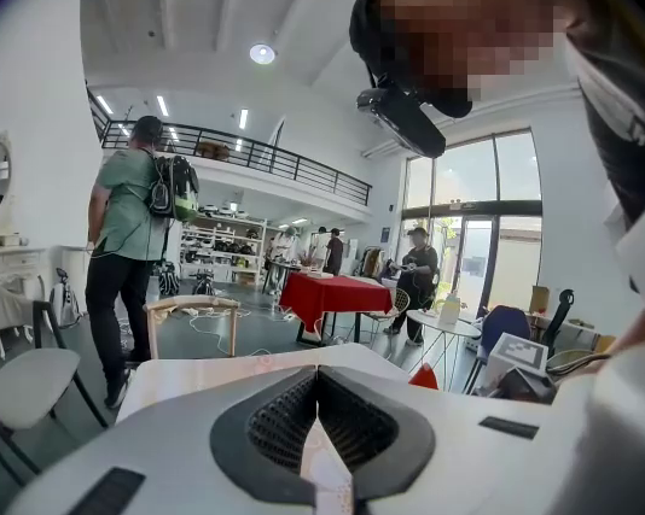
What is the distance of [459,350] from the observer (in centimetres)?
195.4

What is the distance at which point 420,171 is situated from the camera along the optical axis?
459.8 centimetres

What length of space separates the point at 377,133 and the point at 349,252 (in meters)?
4.073

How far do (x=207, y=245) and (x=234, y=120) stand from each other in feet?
10.691

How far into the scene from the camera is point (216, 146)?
3675mm

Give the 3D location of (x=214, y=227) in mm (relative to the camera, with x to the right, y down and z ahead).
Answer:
(-2386, -710, 3710)

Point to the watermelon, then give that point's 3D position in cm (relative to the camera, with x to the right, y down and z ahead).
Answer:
(424, 376), at (9.2, 10.4, 13.1)

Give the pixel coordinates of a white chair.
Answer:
[10, 379]

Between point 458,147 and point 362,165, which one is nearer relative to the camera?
point 458,147

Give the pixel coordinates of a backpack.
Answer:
(178, 188)

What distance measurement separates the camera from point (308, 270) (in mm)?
1687

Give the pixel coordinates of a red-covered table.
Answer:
(335,296)

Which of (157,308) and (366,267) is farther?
(366,267)

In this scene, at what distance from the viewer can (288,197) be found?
439.2 cm

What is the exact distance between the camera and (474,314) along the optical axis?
3033 millimetres

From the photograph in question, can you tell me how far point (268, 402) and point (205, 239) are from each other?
439.8cm

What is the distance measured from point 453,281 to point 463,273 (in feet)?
0.931

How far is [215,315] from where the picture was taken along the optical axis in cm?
201.8

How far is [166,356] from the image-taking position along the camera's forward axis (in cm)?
102.6

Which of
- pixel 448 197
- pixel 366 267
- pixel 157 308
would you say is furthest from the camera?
pixel 366 267

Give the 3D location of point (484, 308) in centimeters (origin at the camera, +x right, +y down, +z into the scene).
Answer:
(299.8, 85.9, 266.7)
